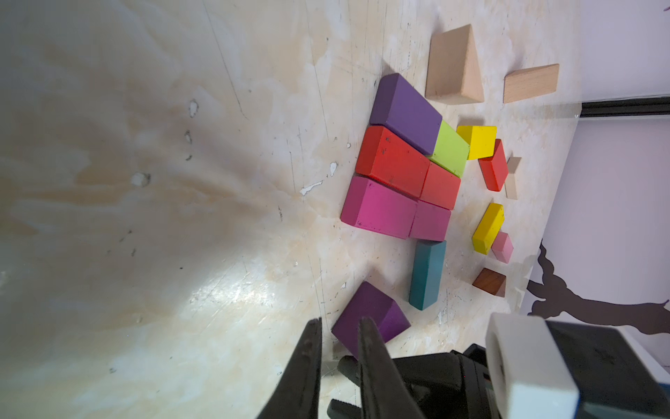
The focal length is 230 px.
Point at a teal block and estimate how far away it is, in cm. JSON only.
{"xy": [428, 271], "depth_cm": 21.3}
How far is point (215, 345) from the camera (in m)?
0.117
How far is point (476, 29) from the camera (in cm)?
21.5
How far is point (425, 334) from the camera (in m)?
0.272
